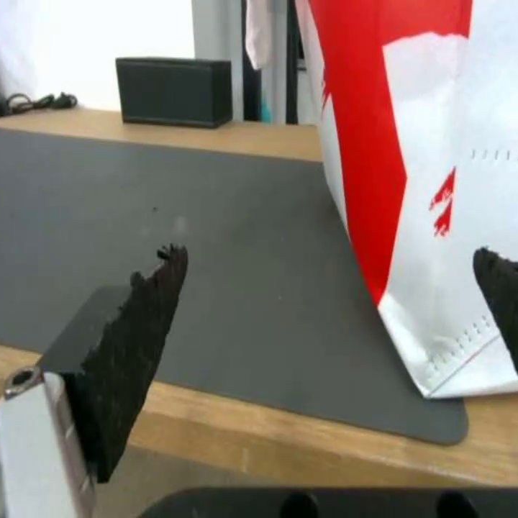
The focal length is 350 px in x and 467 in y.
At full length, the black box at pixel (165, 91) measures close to 9.0 in.
